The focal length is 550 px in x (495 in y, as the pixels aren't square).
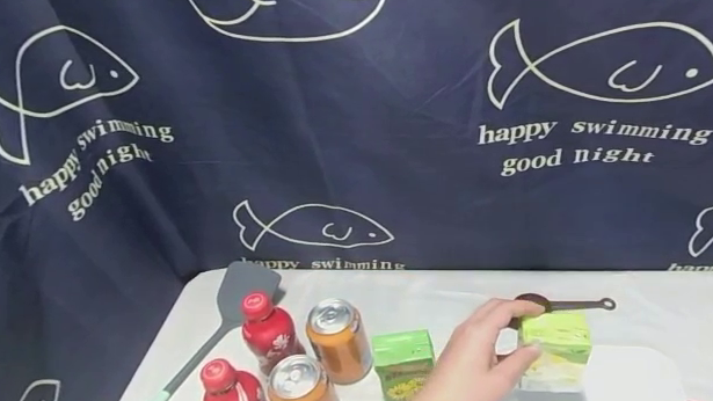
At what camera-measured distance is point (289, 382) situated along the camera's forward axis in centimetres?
59.5

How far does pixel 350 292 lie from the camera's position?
31.72 inches

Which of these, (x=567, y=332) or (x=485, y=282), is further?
(x=485, y=282)

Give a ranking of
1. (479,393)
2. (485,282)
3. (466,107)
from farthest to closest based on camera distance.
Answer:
(485,282)
(466,107)
(479,393)

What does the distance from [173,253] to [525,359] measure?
56.7cm

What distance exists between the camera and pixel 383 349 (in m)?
0.60

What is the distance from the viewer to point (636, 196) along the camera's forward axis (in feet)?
2.13

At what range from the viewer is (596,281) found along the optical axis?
2.454 ft

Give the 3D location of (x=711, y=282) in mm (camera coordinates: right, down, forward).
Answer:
(492, 129, 714)

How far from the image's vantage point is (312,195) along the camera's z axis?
729 millimetres

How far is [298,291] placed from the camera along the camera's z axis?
0.84 meters

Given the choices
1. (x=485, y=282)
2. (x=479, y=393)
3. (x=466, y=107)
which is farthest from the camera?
(x=485, y=282)

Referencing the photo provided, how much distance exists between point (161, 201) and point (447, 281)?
427 mm

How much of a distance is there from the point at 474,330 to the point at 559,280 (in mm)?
325

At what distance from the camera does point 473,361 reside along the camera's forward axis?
0.48m

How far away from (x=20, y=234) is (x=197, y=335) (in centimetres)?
34.9

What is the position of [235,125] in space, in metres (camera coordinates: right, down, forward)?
(-0.143, -0.100, 0.669)

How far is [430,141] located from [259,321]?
29.3 cm

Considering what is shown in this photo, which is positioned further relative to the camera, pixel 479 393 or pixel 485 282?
pixel 485 282

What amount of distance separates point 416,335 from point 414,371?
4.2 centimetres

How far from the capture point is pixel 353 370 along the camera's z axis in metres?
0.70

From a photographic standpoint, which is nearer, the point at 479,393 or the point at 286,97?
the point at 479,393

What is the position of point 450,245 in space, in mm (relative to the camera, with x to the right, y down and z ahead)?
(133, 70, 757)
